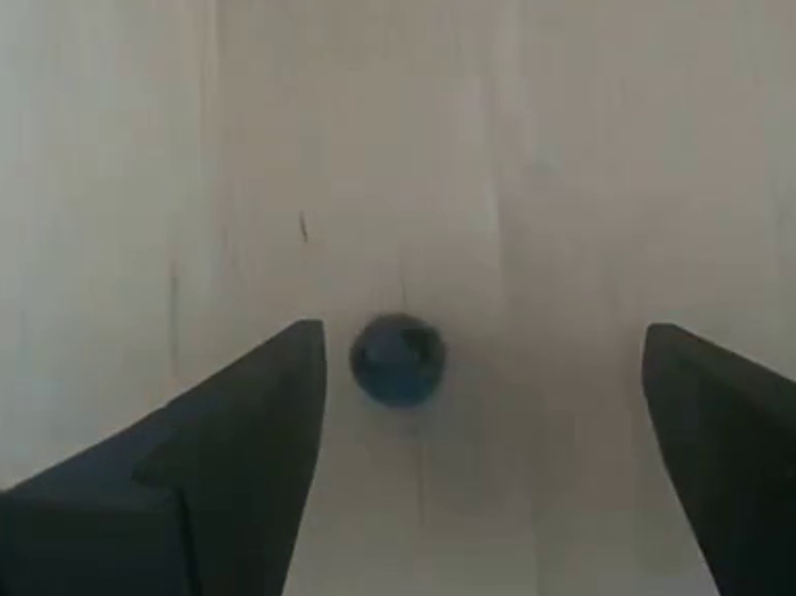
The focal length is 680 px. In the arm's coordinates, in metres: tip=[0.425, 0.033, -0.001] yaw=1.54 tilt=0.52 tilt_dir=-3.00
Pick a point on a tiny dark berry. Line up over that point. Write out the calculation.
Tiny dark berry: at (396, 361)
Where the gripper would land: (496, 364)
Gap right in the picture ~ -0.017 m
Gap up in the picture ~ 0.000 m
Picture right, in the arm's axes = (cos(yaw), sin(yaw)) = (cos(1.54), sin(1.54)) = (0.031, 1.000)
Picture up, in the arm's axes = (-sin(yaw), cos(yaw)) = (-1.000, 0.031)
Move = gap right * picture right + gap up * picture up = -0.017 * (0.031, 1.000) + 0.000 * (-1.000, 0.031) = (-0.001, -0.017) m
New position = tip + move = (0.425, 0.033) + (-0.001, -0.017) = (0.424, 0.016) m
Length of the move = sqrt((-0.001)**2 + (-0.017)**2) = 0.017 m
Lined up to begin with (within 0.02 m)? 0.017 < 0.02, so yes
